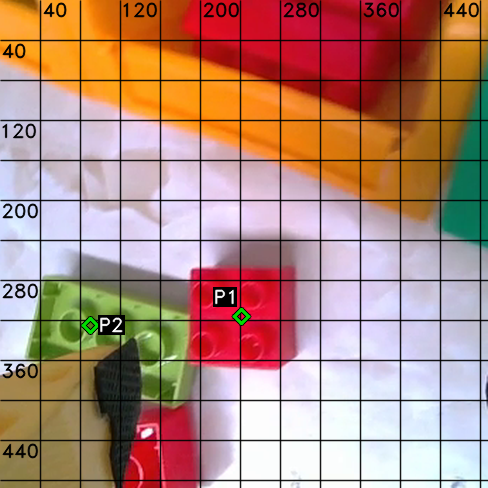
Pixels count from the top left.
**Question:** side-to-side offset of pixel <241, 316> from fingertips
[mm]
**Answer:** Left by 22 millimeters.

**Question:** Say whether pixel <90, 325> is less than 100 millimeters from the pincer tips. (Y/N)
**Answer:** N.

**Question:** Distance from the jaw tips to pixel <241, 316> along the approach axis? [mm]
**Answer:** 71 millimeters.

